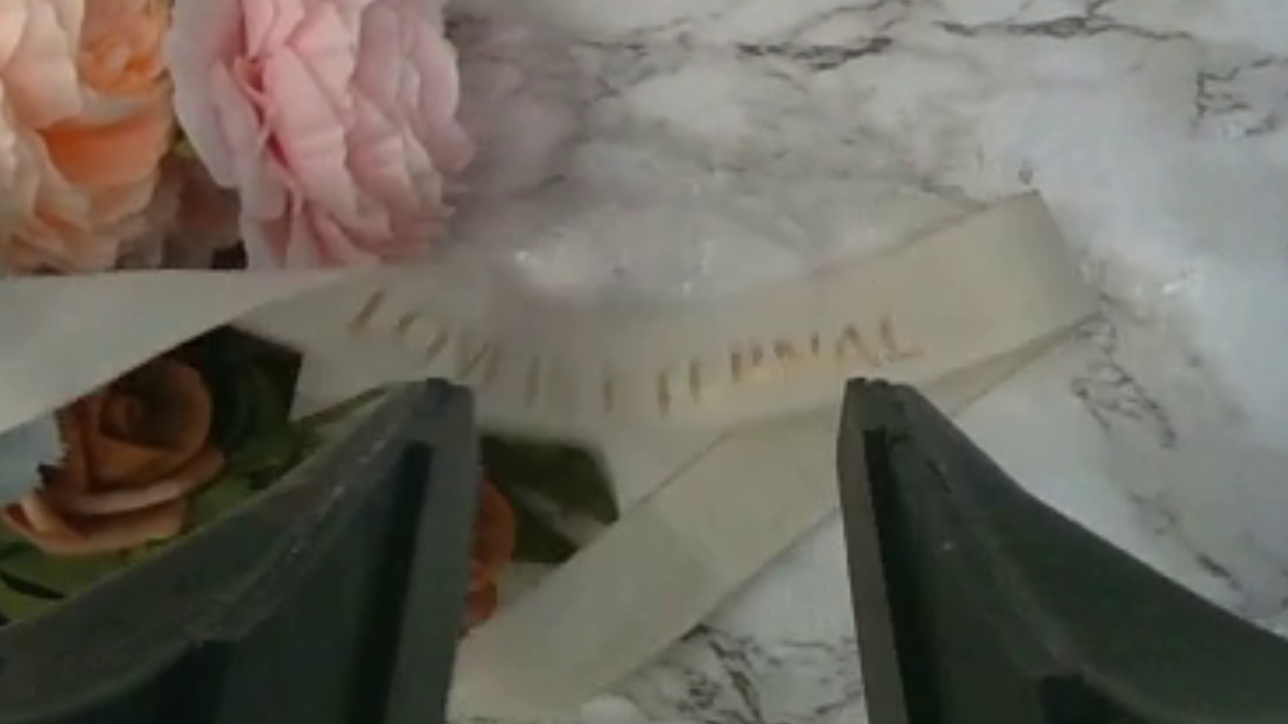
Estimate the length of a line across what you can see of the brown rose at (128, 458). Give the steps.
Actual size ≈ 4.0 cm
Edges: (67, 553), (187, 368)
Size in pixels = √((187 - 67)² + (553 - 368)²) = 221 px
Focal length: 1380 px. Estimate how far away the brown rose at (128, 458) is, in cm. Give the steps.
Depth = focal length × actual size / size in pixels = 1380 × 4.0 / 221 = 25.0 cm
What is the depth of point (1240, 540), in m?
0.262
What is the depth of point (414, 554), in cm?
11.6
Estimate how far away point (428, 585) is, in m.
0.123
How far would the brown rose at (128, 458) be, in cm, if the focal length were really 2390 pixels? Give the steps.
Depth = focal length × actual size / size in pixels = 2390 × 4.0 / 221 = 43.3 cm
